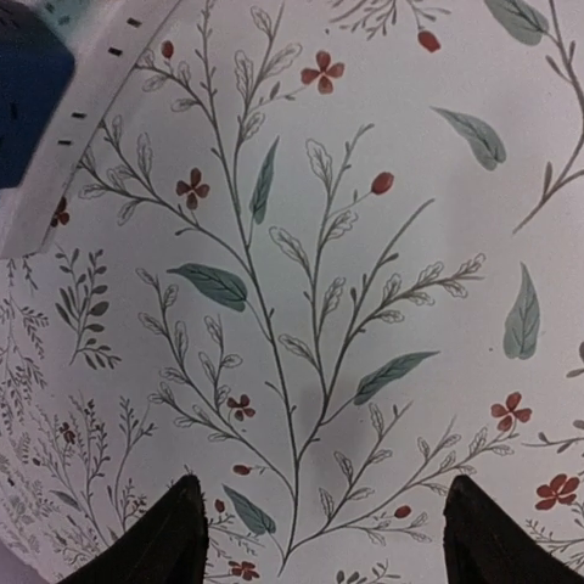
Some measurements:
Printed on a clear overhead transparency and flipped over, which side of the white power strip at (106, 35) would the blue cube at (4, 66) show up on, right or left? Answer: right
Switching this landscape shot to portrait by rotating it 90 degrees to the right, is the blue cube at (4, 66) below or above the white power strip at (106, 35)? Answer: above
